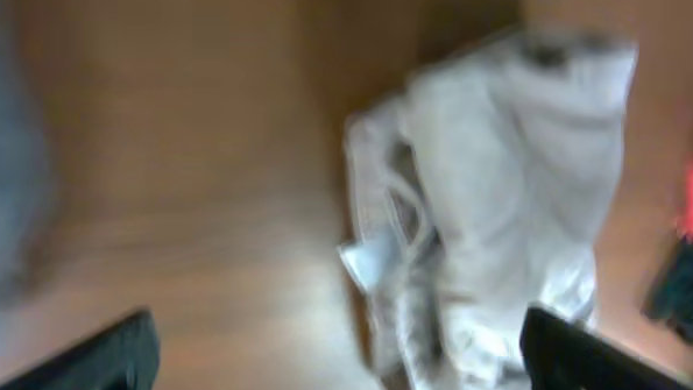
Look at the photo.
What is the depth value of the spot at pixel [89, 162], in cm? ~18.6 cm
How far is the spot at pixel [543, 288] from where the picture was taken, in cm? ~25.3 cm
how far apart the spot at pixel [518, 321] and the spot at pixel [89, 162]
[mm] ~266 mm
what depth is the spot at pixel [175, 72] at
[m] ~0.191 m
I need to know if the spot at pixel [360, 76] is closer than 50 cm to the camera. Yes
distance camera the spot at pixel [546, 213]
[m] ~0.254 m
